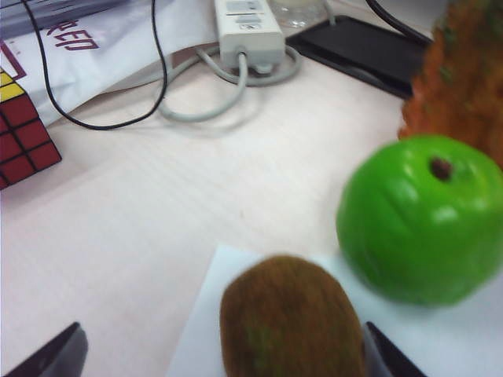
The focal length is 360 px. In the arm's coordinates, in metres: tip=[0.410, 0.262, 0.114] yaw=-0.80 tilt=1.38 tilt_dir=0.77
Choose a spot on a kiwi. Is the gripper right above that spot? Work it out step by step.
Kiwi: pixel (291, 322)
Where the gripper would land: below the image
Offset right in the image ≈ 0.021 m
Offset up in the image ≈ 0.016 m
Image right, in the arm's axes = (cos(yaw), sin(yaw)) = (cos(-0.80), sin(-0.80)) = (0.697, -0.717)
Image up, in the arm's axes = (-sin(yaw), cos(yaw)) = (0.717, 0.697)
Move = offset right × image right + offset up × image up = 0.021 × (0.697, -0.717) + 0.016 × (0.717, 0.697) = (0.026, -0.004) m
New position = tip + move = (0.410, 0.262) + (0.026, -0.004) = (0.436, 0.258) m
Distance to move = √(0.026² + (-0.004)²) = 0.026 m
Lined up (within 0.02 m)? 0.026 ≥ 0.02, so no
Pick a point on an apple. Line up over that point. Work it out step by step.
Apple: pixel (420, 221)
Where the gripper would land: below the image
Offset right in the image ≈ 0.073 m
Offset up in the image ≈ 0.054 m
Image right, in the arm's axes = (cos(yaw), sin(yaw)) = (cos(-0.80), sin(-0.80)) = (0.697, -0.717)
Image up, in the arm's axes = (-sin(yaw), cos(yaw)) = (0.717, 0.697)
Move = offset right × image right + offset up × image up = 0.073 × (0.697, -0.717) + 0.054 × (0.717, 0.697) = (0.090, -0.015) m
New position = tip + move = (0.410, 0.262) + (0.090, -0.015) = (0.500, 0.247) m
Distance to move = √(0.090² + (-0.015)²) = 0.091 m
Lined up before the move (within 0.02 m)? 0.091 ≥ 0.02, so no
